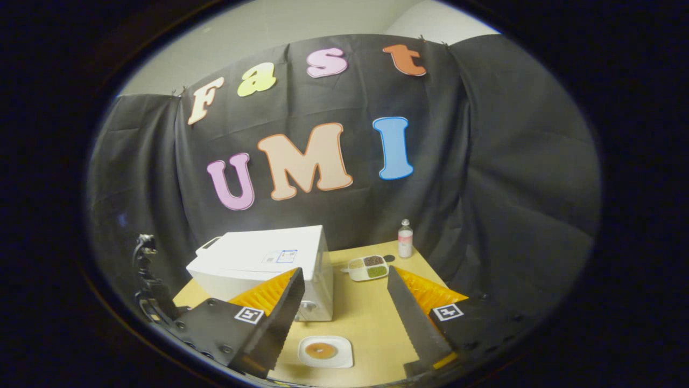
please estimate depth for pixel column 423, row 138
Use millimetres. 682 mm
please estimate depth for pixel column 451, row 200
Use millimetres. 772 mm
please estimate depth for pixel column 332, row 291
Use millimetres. 512 mm
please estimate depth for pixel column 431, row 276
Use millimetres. 521 mm
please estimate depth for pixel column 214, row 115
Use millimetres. 597 mm
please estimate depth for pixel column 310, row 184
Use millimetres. 722 mm
